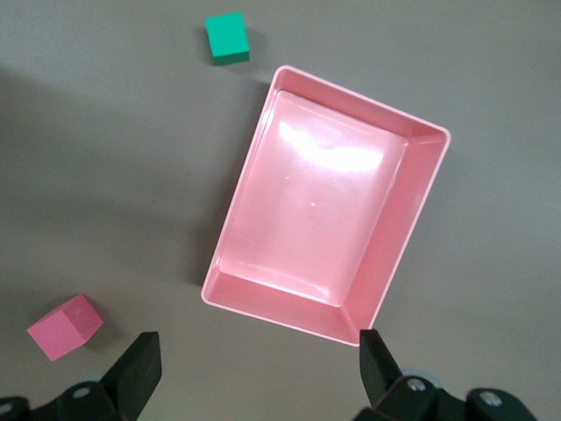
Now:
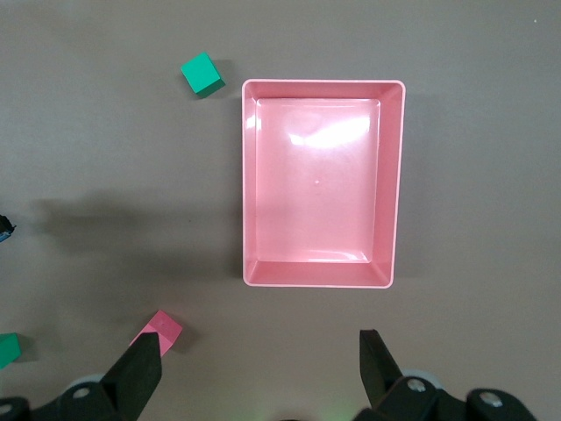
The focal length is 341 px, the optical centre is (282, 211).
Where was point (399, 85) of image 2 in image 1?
[444, 135]
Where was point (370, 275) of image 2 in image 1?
[340, 324]
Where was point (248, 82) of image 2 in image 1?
[284, 68]
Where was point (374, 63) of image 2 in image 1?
[415, 99]
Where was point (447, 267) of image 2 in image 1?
[413, 333]
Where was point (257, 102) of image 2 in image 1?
[278, 93]
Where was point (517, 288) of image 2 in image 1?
[471, 371]
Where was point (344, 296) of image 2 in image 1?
[300, 334]
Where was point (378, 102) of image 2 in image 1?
[406, 141]
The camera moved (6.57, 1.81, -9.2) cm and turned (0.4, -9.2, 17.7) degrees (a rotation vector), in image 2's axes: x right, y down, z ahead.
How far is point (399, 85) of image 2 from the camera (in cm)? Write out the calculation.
In image 1: (444, 135)
Lens distortion: small
Corrected for the turn = (444, 135) rotated by (-0.4, 9.2, -17.7) degrees = (481, 72)
Shift in x = 481 - 399 = 82 px
Pixels from centre = 481 - 282 = 199 px
Depth = (focal length * move right - pixels from centre * move ahead) / shift = (341 * 6.57 - 199 * (-9.2)) / 82 = (2240.37 - (-1830.8)) / 82 = 4071.17 / 82 = 49.6 cm
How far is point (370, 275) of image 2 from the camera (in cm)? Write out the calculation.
In image 1: (340, 324)
Lens distortion: small
Corrected for the turn = (340, 324) rotated by (-0.4, 9.2, -17.7) degrees = (432, 299)
Shift in x = 432 - 370 = 62 px
Pixels from centre = 432 - 282 = 150 px
Depth = (focal length * move right - pixels from centre * move ahead) / shift = (341 * 6.57 - 150 * (-9.2)) / 62 = (2240.37 - (-1380)) / 62 = 3620.37 / 62 = 58.4 cm
